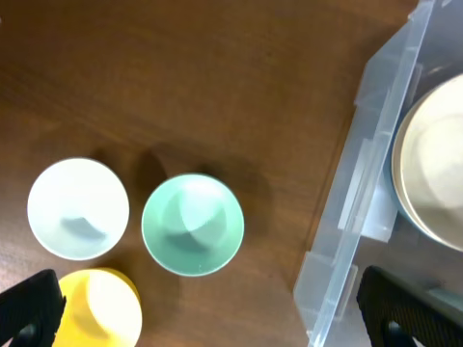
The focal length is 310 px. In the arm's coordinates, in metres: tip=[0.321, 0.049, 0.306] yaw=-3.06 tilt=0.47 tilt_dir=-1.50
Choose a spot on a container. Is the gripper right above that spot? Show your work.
Container: at (458, 38)
Where the gripper would land: (211, 204)
Offset right in the image ≈ 0.273 m
Offset up in the image ≈ 0.191 m
Image right, in the arm's axes = (cos(yaw), sin(yaw)) = (cos(-3.06), sin(-3.06)) = (-0.997, -0.082)
Image up, in the arm's axes = (-sin(yaw), cos(yaw)) = (0.082, -0.997)
Move = offset right · image right + offset up · image up = 0.273 · (-0.997, -0.082) + 0.191 · (0.082, -0.997) = (-0.257, -0.213) m
New position = tip + move = (0.321, 0.049) + (-0.257, -0.213) = (0.064, -0.164) m
Length of the move = √((-0.257)² + (-0.213)²) = 0.334 m
Lined up (within 0.02 m)? 0.334 ≥ 0.02, so no
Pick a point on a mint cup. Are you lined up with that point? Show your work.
Mint cup: at (192, 215)
Where the gripper would land: (211, 204)
Offset right in the image ≈ -0.025 m
Offset up in the image ≈ -0.015 m
Image right, in the arm's axes = (cos(yaw), sin(yaw)) = (cos(-3.06), sin(-3.06)) = (-0.997, -0.082)
Image up, in the arm's axes = (-sin(yaw), cos(yaw)) = (0.082, -0.997)
Move = offset right · image right + offset up · image up = -0.025 · (-0.997, -0.082) + (-0.015) · (0.082, -0.997) = (0.024, 0.017) m
New position = tip + move = (0.321, 0.049) + (0.024, 0.017) = (0.345, 0.066) m
Length of the move = √(0.024² + 0.017²) = 0.029 m
Lined up (within 0.02 m)? 0.029 ≥ 0.02, so no
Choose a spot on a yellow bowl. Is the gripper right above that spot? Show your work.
Yellow bowl: at (102, 313)
Where the gripper would land: (211, 204)
Offset right in the image ≈ -0.142 m
Offset up in the image ≈ -0.146 m
Image right, in the arm's axes = (cos(yaw), sin(yaw)) = (cos(-3.06), sin(-3.06)) = (-0.997, -0.082)
Image up, in the arm's axes = (-sin(yaw), cos(yaw)) = (0.082, -0.997)
Move = offset right · image right + offset up · image up = -0.142 · (-0.997, -0.082) + (-0.146) · (0.082, -0.997) = (0.130, 0.157) m
New position = tip + move = (0.321, 0.049) + (0.130, 0.157) = (0.451, 0.206) m
Length of the move = √(0.130² + 0.157²) = 0.204 m
Lined up (within 0.02 m)? 0.204 ≥ 0.02, so no
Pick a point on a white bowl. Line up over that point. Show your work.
White bowl: at (79, 205)
Where the gripper would land: (211, 204)
Offset right in the image ≈ -0.173 m
Offset up in the image ≈ -0.004 m
Image right, in the arm's axes = (cos(yaw), sin(yaw)) = (cos(-3.06), sin(-3.06)) = (-0.997, -0.082)
Image up, in the arm's axes = (-sin(yaw), cos(yaw)) = (0.082, -0.997)
Move = offset right · image right + offset up · image up = -0.173 · (-0.997, -0.082) + (-0.004) · (0.082, -0.997) = (0.172, 0.018) m
New position = tip + move = (0.321, 0.049) + (0.172, 0.018) = (0.493, 0.067) m
Length of the move = √(0.172² + 0.018²) = 0.173 m
Already lined up (within 0.02 m)? 0.173 ≥ 0.02, so no
